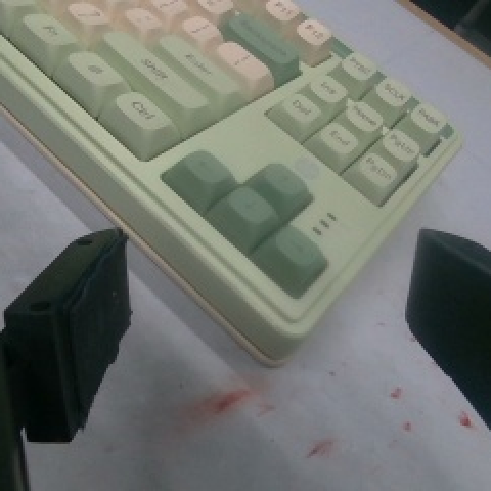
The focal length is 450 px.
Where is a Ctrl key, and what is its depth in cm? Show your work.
Location: (134, 119)
Opposite edges: (115, 100), (164, 149)
Size in the image = √((164 − 115)² + (149 − 100)²) = 69 px
Physical size ≈ 2.2 cm
Distance = focal length × physical size ÷ size in the image = 450 × 2.2 ÷ 69 = 14.3 cm
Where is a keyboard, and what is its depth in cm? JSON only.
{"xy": [248, 146], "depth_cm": 16.2}
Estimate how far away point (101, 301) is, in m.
0.082
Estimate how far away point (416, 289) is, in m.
0.102
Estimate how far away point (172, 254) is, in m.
0.139
